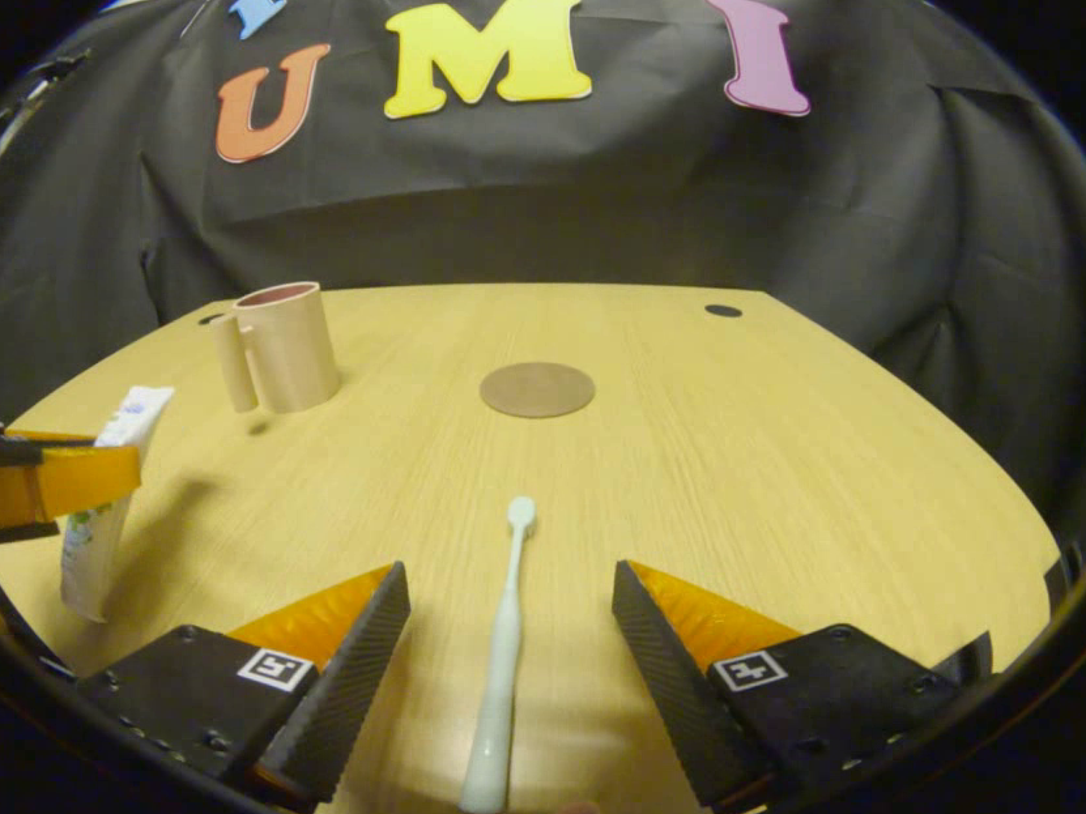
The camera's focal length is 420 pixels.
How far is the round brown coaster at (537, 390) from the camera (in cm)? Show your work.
Real size ≈ 8.8 cm
Edge pixels: (480, 390), (595, 390)
Apparent size = 595 - 480 = 115 px
Distance from the camera = focal length × real size / apparent size = 420 × 8.8 / 115 = 32.1 cm
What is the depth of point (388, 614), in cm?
11.3
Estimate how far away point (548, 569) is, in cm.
16.7
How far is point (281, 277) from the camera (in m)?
0.702
